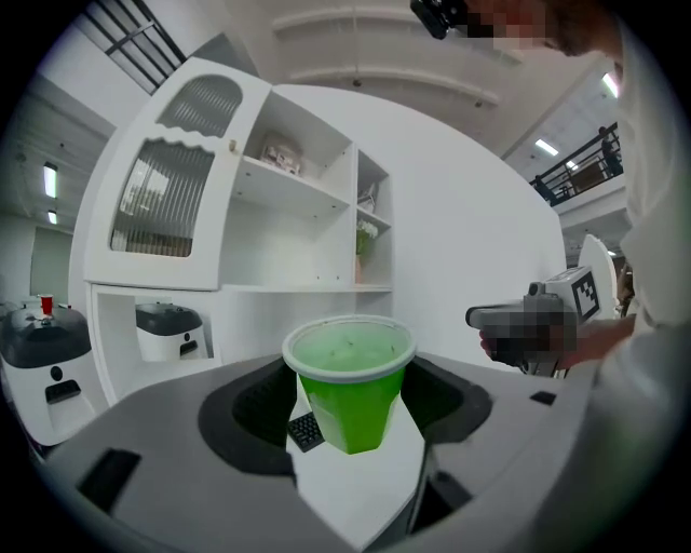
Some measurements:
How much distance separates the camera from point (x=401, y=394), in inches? Approximately 4 in.
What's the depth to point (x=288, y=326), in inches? Approximately 40 in.
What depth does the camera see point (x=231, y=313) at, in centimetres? Approximately 105 cm.
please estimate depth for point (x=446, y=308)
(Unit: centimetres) Approximately 63 cm.
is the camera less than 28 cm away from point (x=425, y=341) No.
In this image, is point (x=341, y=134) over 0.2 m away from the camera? Yes.
